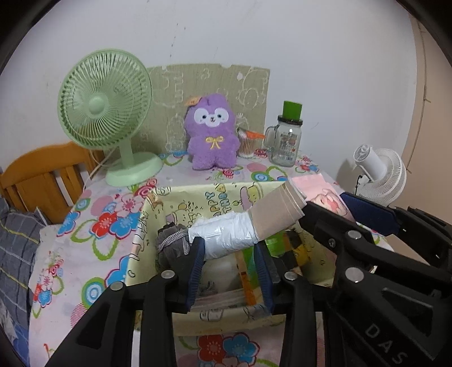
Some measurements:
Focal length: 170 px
**0.05m wide hole, the purple plush toy at (214, 143) pass or not
(Y/N)**
N

